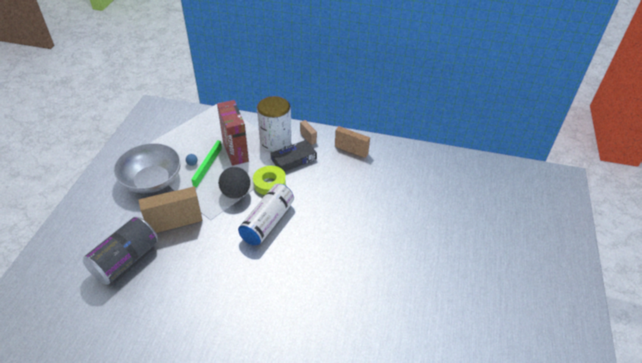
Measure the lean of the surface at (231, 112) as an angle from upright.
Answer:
90 deg.
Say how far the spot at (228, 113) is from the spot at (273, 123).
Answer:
0.099 m.
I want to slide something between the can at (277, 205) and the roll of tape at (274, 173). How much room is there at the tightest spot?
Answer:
0.006 m.
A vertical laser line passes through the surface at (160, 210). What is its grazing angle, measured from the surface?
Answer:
0 deg.
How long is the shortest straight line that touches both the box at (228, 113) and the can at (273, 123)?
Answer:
0.039 m.
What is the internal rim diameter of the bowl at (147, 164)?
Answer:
0.133 m.
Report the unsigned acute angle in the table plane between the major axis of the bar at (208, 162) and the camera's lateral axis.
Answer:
73 deg.
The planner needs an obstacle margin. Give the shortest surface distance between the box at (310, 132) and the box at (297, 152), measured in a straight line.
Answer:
0.013 m.
